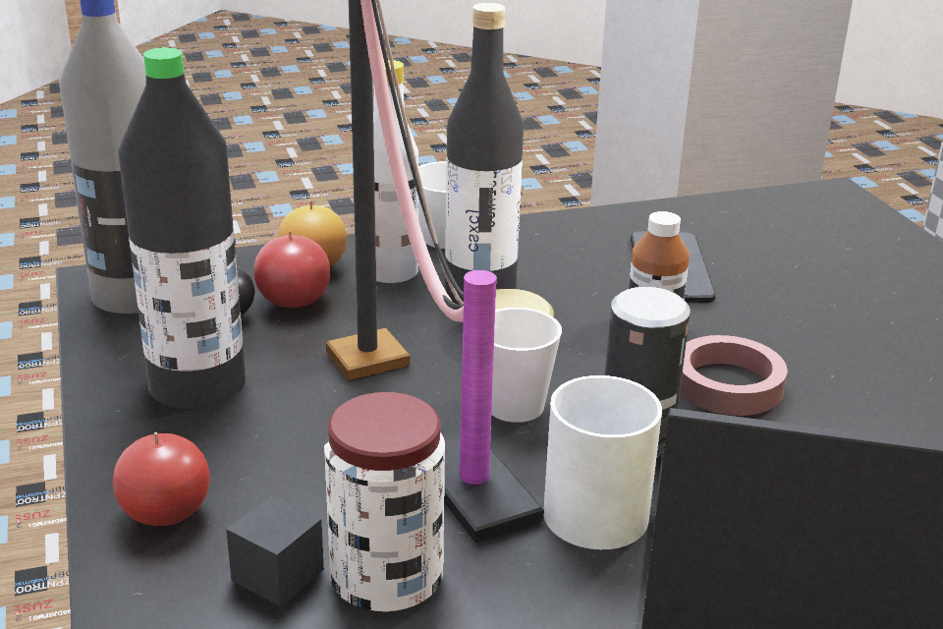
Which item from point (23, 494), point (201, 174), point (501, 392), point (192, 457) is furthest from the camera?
point (23, 494)

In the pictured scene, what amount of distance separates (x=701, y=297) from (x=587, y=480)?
42.8 cm

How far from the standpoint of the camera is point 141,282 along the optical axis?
1029 mm

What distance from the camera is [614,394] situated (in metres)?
0.949

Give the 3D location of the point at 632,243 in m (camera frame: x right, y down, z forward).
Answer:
(0.184, -0.082, 1.383)

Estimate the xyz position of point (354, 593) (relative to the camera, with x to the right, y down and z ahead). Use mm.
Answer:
(-83, 196, 852)

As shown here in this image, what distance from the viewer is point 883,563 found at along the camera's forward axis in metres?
0.748

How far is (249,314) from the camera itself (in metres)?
1.229

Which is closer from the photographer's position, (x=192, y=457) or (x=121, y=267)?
(x=192, y=457)

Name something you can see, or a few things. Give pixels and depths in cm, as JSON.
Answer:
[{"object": "mug", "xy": [601, 467], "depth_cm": 88.7}]

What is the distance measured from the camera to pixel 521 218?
144.5cm

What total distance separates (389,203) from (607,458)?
0.466 m

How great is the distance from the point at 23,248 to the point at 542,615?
2.522 meters

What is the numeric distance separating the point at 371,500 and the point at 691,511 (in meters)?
0.210

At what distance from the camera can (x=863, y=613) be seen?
2.563ft

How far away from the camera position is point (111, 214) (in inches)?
46.08

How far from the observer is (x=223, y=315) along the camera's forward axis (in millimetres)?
1051

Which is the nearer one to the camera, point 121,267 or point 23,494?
point 121,267
